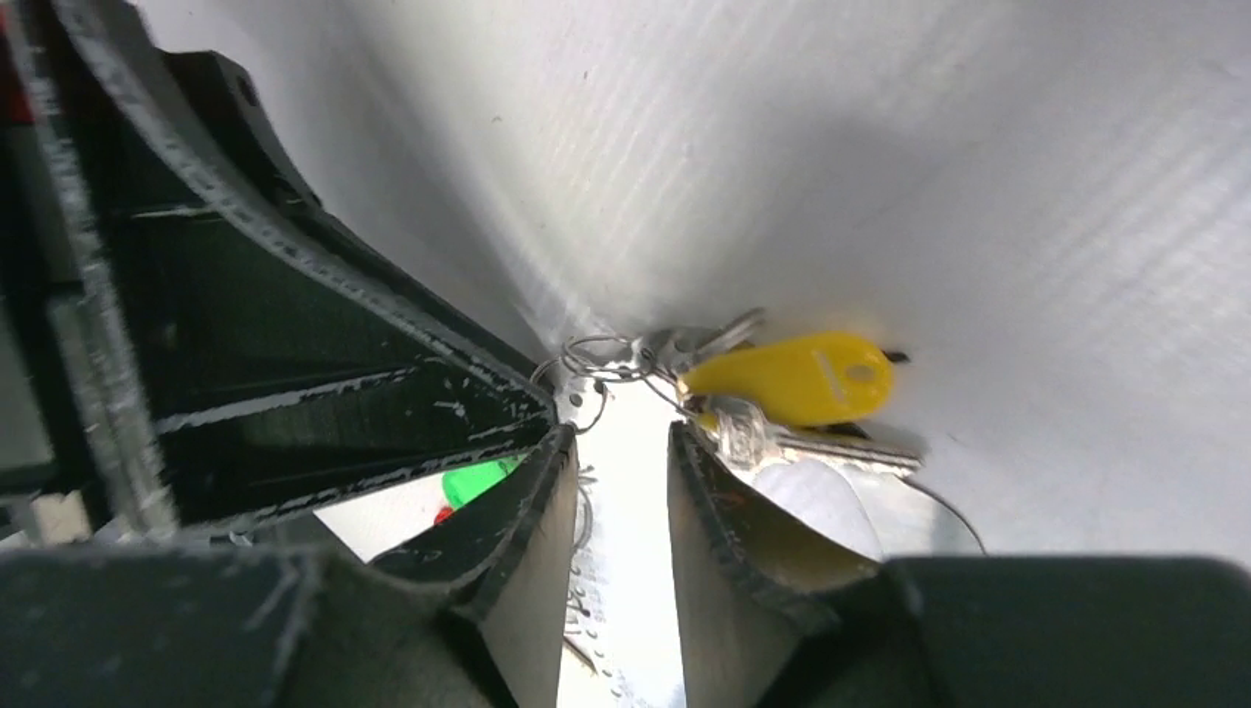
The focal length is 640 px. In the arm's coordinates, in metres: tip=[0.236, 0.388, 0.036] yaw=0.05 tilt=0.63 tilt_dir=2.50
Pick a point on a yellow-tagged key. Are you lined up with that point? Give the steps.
Yellow-tagged key: at (797, 378)
Going straight down, the gripper lands at: (654, 401)
Error right in the image ≈ 0.036 m
Error up in the image ≈ 0.019 m
Image right, in the arm's axes = (cos(yaw), sin(yaw)) = (cos(0.05), sin(0.05)) = (0.999, 0.050)
Image up, in the arm's axes = (-sin(yaw), cos(yaw)) = (-0.050, 0.999)
Move = error right × image right + error up × image up = 0.036 × (0.999, 0.050) + 0.019 × (-0.050, 0.999) = (0.035, 0.021) m
New position = tip + move = (0.236, 0.388) + (0.035, 0.021) = (0.271, 0.409) m
Length of the move = √(0.035² + 0.021²) = 0.041 m
Lined up (within 0.02 m)? 0.041 ≥ 0.02, so no
